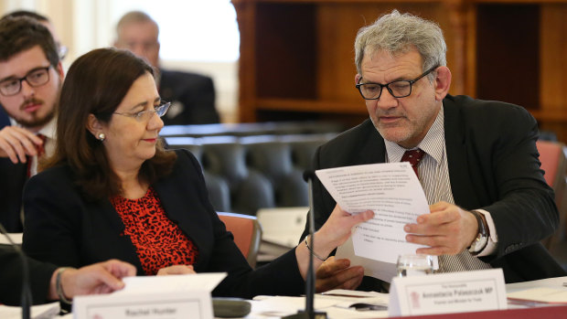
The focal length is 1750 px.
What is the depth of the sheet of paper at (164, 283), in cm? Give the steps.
Endpoints: (124, 284), (221, 281)
Real size ≈ 19.3 cm
Size in pixels = sqrt((221 - 124)^2 + (284 - 281)^2) = 97 px
Depth = focal length * real size / size in pixels = 1750 * 19.3 / 97 = 348.2 cm
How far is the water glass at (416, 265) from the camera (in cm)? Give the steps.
Endpoints: (397, 267), (434, 263)
Real size ≈ 8.6 cm
Size in pixels = sqrt((434 - 397)^2 + (267 - 263)^2) = 37 px
Depth = focal length * real size / size in pixels = 1750 * 8.6 / 37 = 406.8 cm
